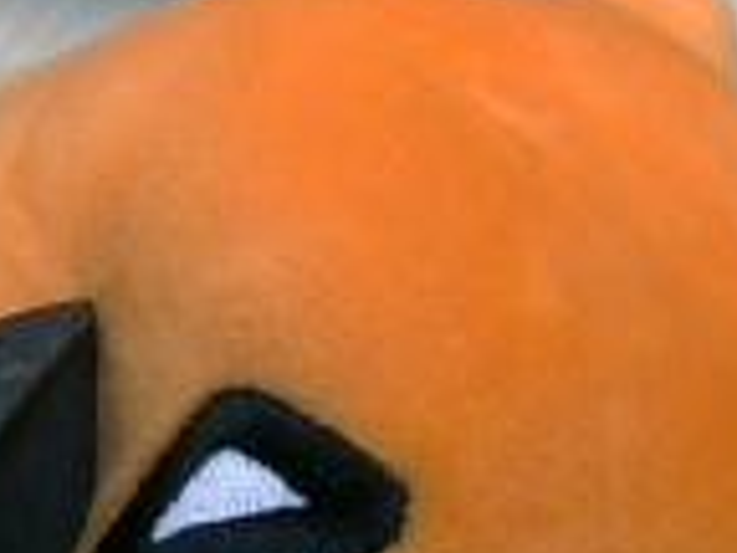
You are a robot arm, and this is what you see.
For this image, determine the depth of point x=69, y=437. Use mm. Digits only. 83
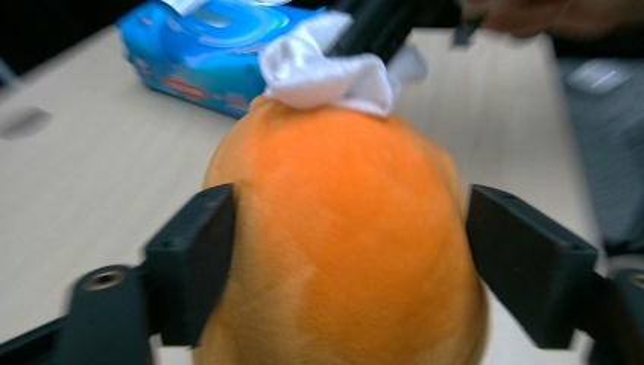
For this image, determine the depth of point x=254, y=207. Use mm. Digits only. 85
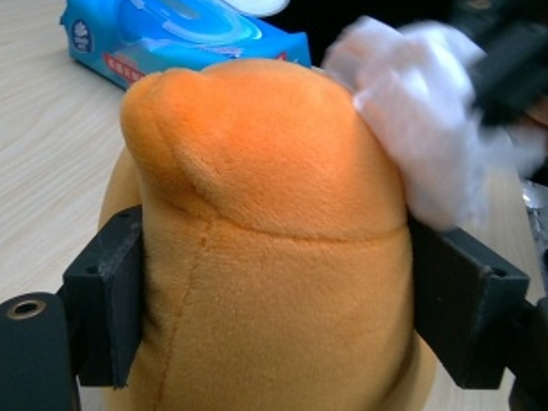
For this image, determine the depth of point x=383, y=386. Use mm. Digits only. 81
